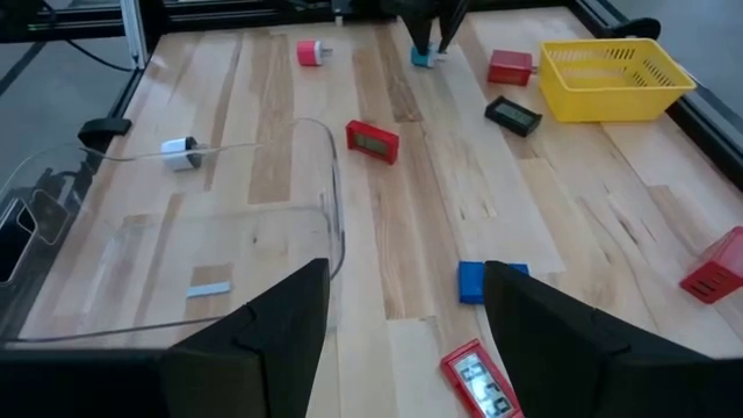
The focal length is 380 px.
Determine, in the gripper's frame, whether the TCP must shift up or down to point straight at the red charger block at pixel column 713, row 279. You'd move down.
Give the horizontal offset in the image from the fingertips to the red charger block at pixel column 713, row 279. 0.279 m to the right, more or less.
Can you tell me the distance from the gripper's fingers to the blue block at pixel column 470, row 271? 0.247 m.
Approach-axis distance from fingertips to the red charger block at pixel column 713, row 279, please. Roughly 0.181 m ahead of the tips.
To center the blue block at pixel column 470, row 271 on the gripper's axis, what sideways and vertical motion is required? The gripper should go 0.079 m to the right and 0.115 m down.
